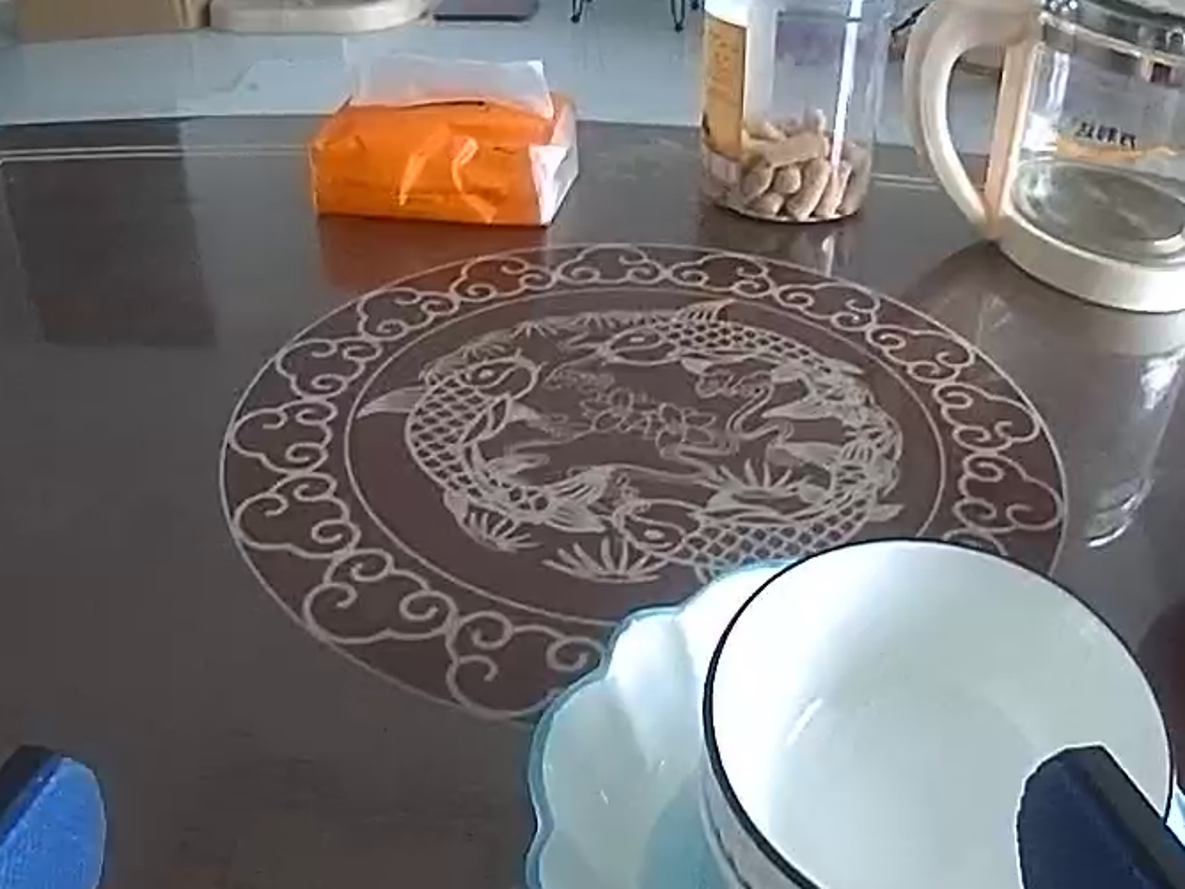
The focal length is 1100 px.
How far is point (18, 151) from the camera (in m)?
0.75
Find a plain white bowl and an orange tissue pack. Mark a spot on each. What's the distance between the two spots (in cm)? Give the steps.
Plain white bowl: at (889, 698), depth ≈ 26.3 cm
Orange tissue pack: at (415, 153), depth ≈ 59.9 cm
Difference across the image ≈ 28.0 cm
Depth difference = 59.9 − 26.3 = 33.6 cm
Straight-line distance = √(difference across the image² + depth difference²) = √(28.0² + 33.6²) = 43.7 cm
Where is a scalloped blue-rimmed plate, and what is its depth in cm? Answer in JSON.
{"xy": [623, 875], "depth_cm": 27.7}
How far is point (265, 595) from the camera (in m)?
0.39
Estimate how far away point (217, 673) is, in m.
0.35
